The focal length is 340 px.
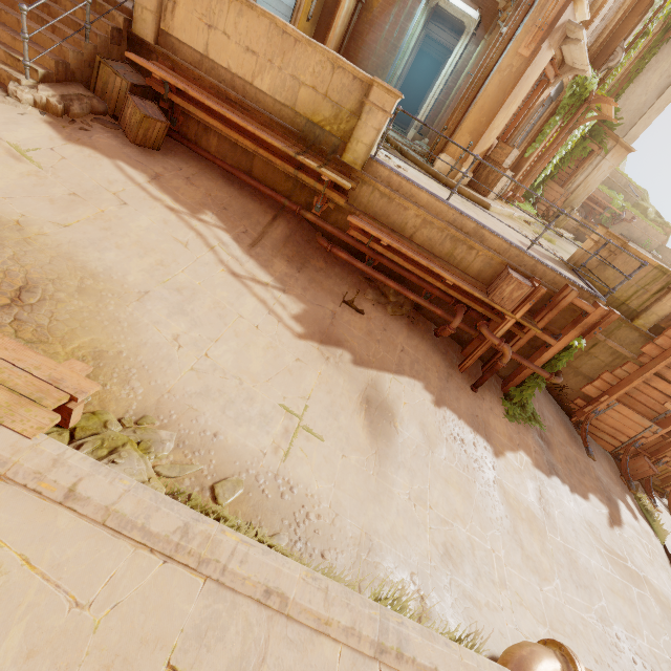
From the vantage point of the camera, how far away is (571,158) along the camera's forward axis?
17094 mm

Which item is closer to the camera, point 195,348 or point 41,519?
point 41,519

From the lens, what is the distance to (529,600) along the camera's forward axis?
538 centimetres

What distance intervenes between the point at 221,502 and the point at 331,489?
1.56 metres

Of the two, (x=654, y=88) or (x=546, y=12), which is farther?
(x=654, y=88)

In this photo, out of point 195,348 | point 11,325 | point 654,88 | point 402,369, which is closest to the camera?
point 11,325

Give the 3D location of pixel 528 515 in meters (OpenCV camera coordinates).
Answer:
(3.84, 3.57, 6.66)

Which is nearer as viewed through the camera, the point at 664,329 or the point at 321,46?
the point at 321,46

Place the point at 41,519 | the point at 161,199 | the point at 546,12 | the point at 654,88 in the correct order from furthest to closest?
the point at 654,88
the point at 546,12
the point at 161,199
the point at 41,519

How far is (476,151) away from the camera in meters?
9.91

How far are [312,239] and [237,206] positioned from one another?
1755 mm

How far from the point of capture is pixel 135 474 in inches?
117

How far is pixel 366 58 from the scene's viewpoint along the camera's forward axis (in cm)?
1182

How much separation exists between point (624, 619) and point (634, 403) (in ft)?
20.8

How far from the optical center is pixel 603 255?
8445mm

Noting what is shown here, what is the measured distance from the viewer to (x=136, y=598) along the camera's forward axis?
217cm

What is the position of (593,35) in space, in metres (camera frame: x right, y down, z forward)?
(8.55, -9.94, 11.10)

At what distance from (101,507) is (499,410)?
813 cm

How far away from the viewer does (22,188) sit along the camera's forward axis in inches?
184

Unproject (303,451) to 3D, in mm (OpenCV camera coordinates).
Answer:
(-443, 1604, 4645)

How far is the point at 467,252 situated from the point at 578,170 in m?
15.4

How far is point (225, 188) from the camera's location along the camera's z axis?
715 centimetres

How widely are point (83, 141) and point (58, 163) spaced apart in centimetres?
82
